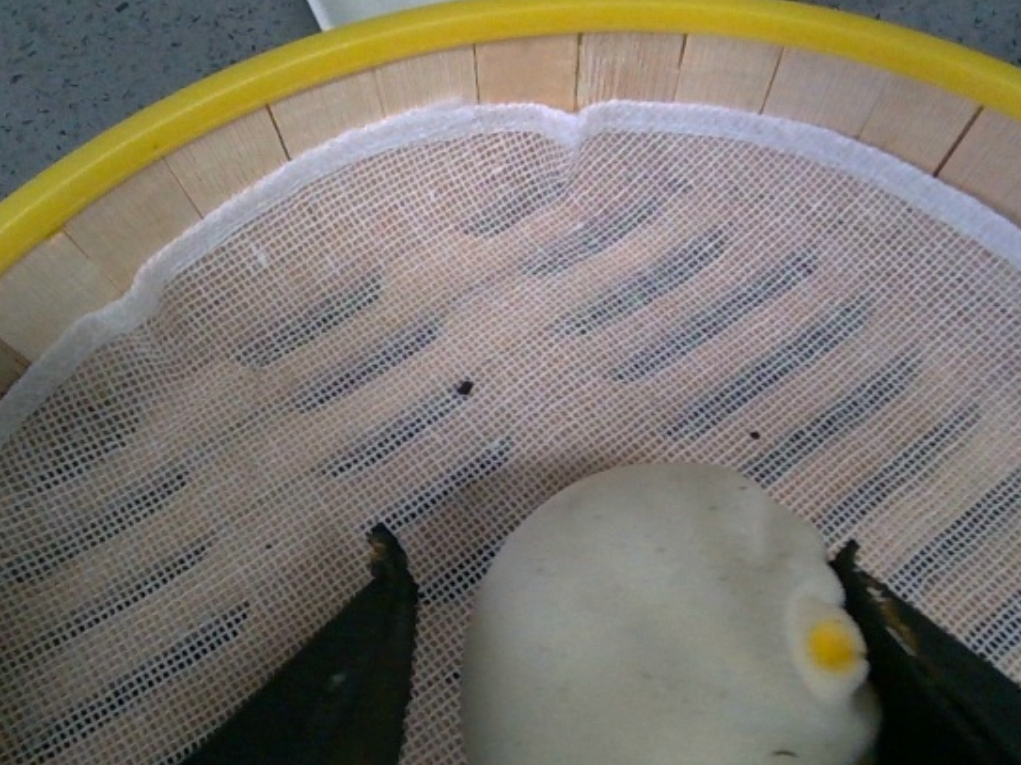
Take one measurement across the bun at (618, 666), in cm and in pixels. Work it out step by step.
Real size ≈ 4.3 cm
Edges: (463, 666), (867, 666)
Size in the image = 867 − 463 = 404 px
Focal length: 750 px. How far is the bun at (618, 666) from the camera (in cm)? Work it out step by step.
Distance = focal length × real size / size in the image = 750 × 4.3 / 404 = 8.0 cm
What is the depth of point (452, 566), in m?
0.120
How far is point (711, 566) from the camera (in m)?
0.080
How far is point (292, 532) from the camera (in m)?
0.120
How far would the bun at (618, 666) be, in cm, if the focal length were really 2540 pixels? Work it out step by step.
Distance = focal length × real size / size in the image = 2540 × 4.3 / 404 = 27.0 cm
